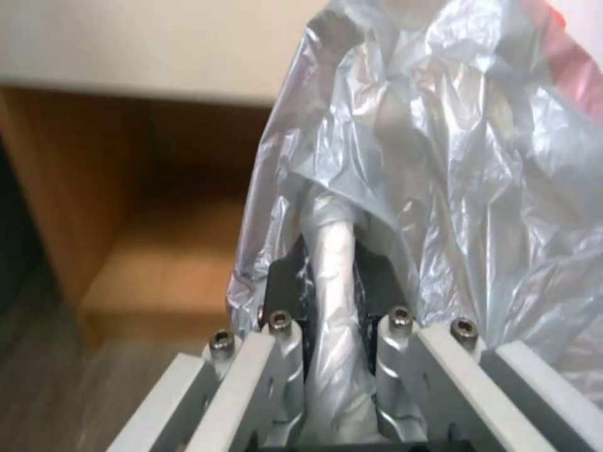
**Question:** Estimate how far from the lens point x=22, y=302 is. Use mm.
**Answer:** 451 millimeters

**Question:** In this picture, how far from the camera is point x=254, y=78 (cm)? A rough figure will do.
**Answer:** 26 centimeters

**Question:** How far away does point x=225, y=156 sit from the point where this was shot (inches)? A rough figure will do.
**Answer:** 24 inches

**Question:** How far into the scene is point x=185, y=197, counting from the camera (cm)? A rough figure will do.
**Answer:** 54 centimeters

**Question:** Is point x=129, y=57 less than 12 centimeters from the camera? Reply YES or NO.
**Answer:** NO

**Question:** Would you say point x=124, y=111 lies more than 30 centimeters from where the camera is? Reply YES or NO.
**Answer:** YES

